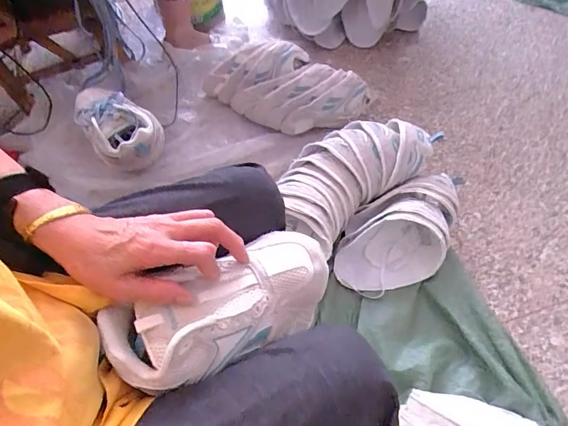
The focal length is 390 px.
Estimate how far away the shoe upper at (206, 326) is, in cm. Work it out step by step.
Opposite edges: (108, 360), (326, 258)
True size ≈ 23.3 cm
Size in the image = √((326 − 108)² + (360 − 258)²) = 241 px
Depth = focal length × true size ÷ size in the image = 390 × 23.3 ÷ 241 = 37.7 cm
